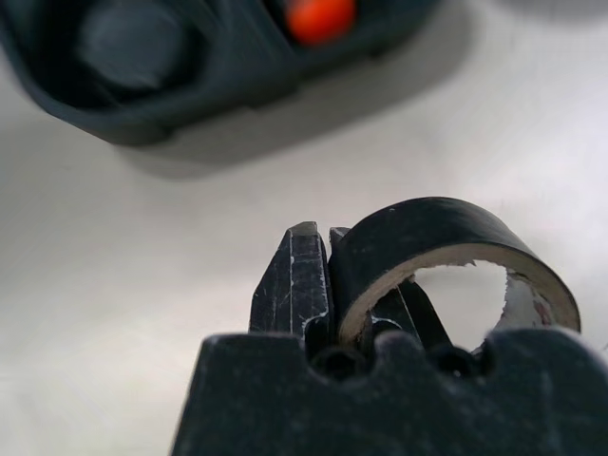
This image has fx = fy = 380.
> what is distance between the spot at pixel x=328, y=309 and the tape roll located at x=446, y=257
21 millimeters.
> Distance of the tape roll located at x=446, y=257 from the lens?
61 millimeters.
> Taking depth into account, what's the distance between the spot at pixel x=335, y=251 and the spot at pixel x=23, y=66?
106 millimeters.
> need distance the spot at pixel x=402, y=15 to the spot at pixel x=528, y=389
101 millimeters.
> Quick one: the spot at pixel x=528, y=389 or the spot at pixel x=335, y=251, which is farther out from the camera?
The spot at pixel x=335, y=251.
